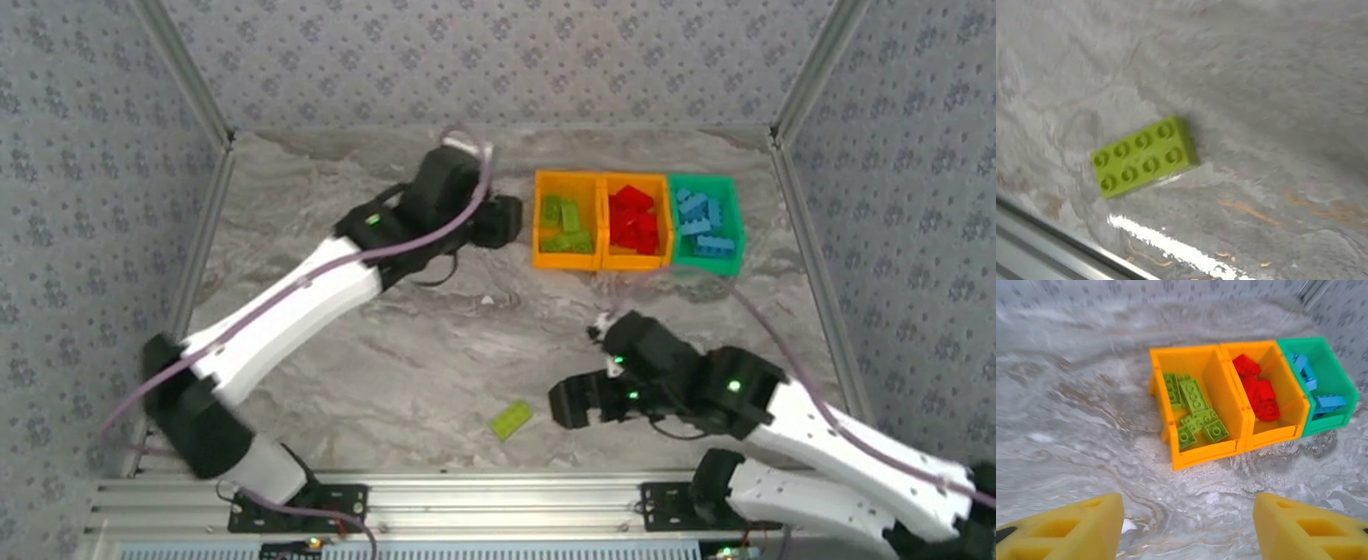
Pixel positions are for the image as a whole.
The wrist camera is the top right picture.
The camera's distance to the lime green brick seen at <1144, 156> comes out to 9.8 inches.
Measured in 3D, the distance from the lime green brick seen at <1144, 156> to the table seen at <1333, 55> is 4.8 inches.
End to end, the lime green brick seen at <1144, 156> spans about 2.6 inches.
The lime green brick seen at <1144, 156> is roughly 1.3 inches across.
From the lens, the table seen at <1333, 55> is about 8.7 inches away.
